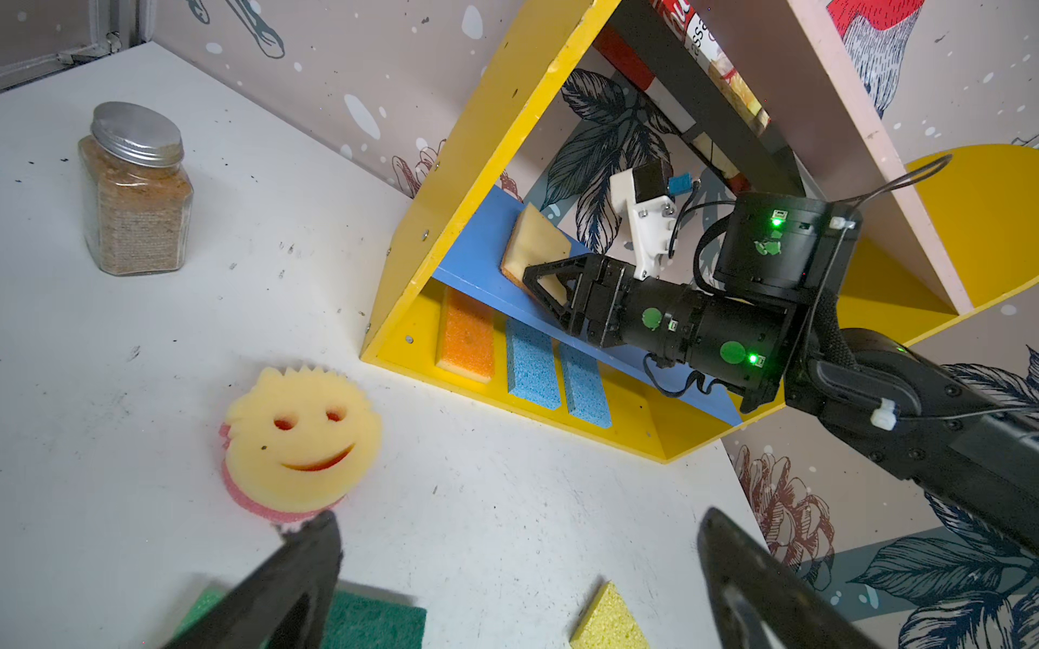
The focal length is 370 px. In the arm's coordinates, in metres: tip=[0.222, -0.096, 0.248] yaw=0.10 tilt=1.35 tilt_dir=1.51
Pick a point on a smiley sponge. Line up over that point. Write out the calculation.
Smiley sponge: at (301, 433)
Where the gripper would land: below the picture
Offset right in the picture ~ -0.041 m
Offset up in the picture ~ 0.110 m
Picture right, in the arm's axes = (cos(yaw), sin(yaw)) = (cos(0.10), sin(0.10)) = (0.995, 0.100)
Picture up, in the arm's axes = (-sin(yaw), cos(yaw)) = (-0.100, 0.995)
Move = offset right * picture right + offset up * picture up = -0.041 * (0.995, 0.100) + 0.110 * (-0.100, 0.995) = (-0.052, 0.105) m
Goal = tip + move = (0.222, -0.096) + (-0.052, 0.105) = (0.170, 0.009) m
Distance to move = sqrt((-0.052)**2 + 0.105**2) = 0.117 m
Lined up already (within 0.02 m)? 0.117 >= 0.02, so no
